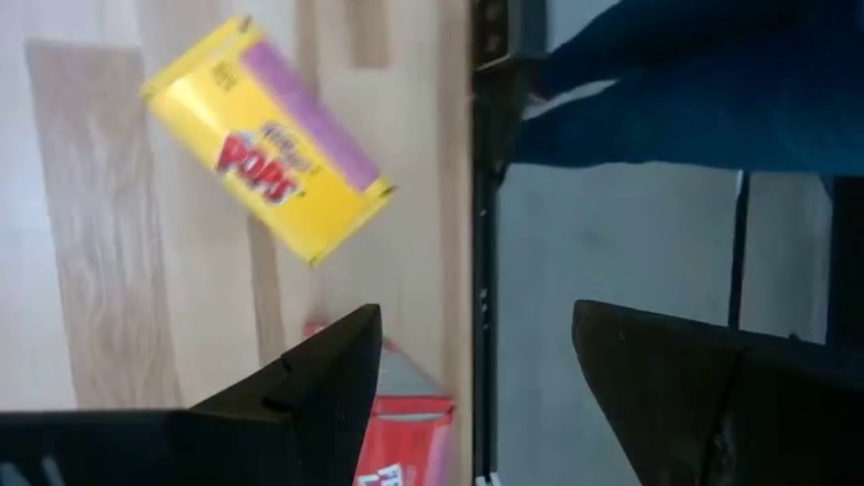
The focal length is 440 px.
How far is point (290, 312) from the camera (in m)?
0.266
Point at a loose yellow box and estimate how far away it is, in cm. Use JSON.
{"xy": [267, 138], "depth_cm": 13.2}
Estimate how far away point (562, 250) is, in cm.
111.8
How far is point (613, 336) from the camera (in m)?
0.086
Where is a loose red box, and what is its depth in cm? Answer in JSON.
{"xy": [400, 435], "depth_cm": 16.7}
